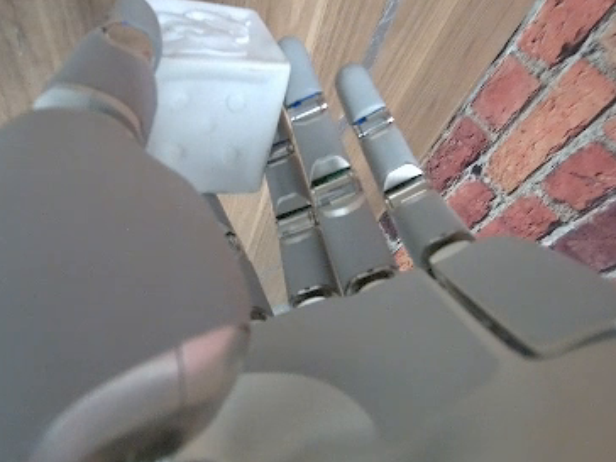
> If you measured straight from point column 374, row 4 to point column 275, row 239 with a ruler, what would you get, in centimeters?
Estimated: 32 centimeters.
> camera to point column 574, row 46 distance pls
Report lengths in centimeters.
Around 46 centimeters.
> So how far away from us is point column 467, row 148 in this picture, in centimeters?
61 centimeters or so.
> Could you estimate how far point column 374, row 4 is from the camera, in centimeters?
Depth: 30 centimeters.
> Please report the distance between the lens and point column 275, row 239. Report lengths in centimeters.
About 55 centimeters from the camera.
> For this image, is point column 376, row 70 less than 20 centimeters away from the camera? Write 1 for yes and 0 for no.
0
